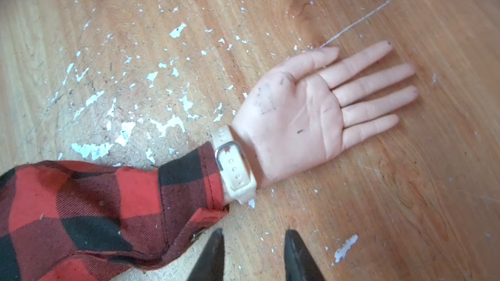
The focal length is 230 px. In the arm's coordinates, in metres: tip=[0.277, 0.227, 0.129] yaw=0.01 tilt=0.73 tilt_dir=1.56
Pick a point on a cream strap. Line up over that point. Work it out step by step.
Cream strap: pixel (238, 180)
Where the gripper would land: (252, 211)
Offset right in the picture ≈ -0.010 m
Offset up in the picture ≈ 0.025 m
Picture right, in the arm's axes = (cos(yaw), sin(yaw)) = (cos(0.01), sin(0.01)) = (1.000, 0.010)
Picture up, in the arm's axes = (-sin(yaw), cos(yaw)) = (-0.010, 1.000)
Move = offset right × picture right + offset up × picture up = -0.010 × (1.000, 0.010) + 0.025 × (-0.010, 1.000) = (-0.010, 0.025) m
New position = tip + move = (0.277, 0.227) + (-0.010, 0.025) = (0.267, 0.252) m
Length of the move = √((-0.010)² + 0.025²) = 0.027 m
Already lined up (within 0.02 m)? 0.027 ≥ 0.02, so no
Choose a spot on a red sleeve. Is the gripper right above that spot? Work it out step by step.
Red sleeve: pixel (62, 224)
Where the gripper would land: (252, 211)
Offset right in the picture ≈ -0.120 m
Offset up in the picture ≈ -0.002 m
Picture right, in the arm's axes = (cos(yaw), sin(yaw)) = (cos(0.01), sin(0.01)) = (1.000, 0.010)
Picture up, in the arm's axes = (-sin(yaw), cos(yaw)) = (-0.010, 1.000)
Move = offset right × picture right + offset up × picture up = -0.120 × (1.000, 0.010) + (-0.002) × (-0.010, 1.000) = (-0.120, -0.003) m
New position = tip + move = (0.277, 0.227) + (-0.120, -0.003) = (0.157, 0.224) m
Length of the move = √((-0.120)² + (-0.003)²) = 0.120 m
Lined up (within 0.02 m)? 0.120 ≥ 0.02, so no
